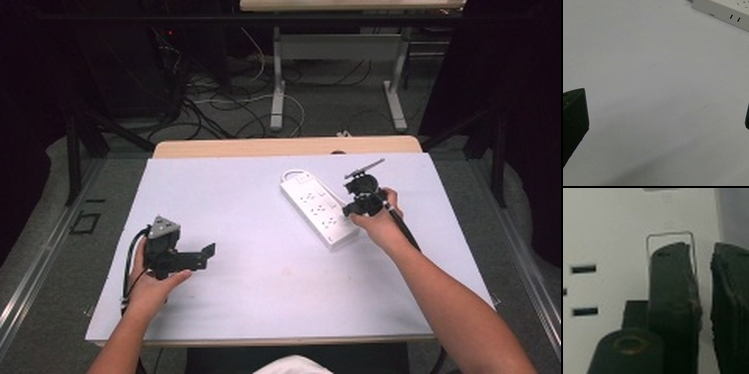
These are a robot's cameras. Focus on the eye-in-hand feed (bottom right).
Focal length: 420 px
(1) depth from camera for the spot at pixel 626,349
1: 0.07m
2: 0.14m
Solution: 1: 0.07m
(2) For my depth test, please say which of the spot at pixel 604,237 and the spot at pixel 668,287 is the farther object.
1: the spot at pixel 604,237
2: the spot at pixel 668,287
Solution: 1: the spot at pixel 604,237
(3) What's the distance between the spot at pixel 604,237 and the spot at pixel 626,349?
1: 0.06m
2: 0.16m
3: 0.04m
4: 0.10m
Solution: 1: 0.06m
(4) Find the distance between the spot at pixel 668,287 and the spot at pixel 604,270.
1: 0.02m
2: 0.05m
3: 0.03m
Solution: 2: 0.05m
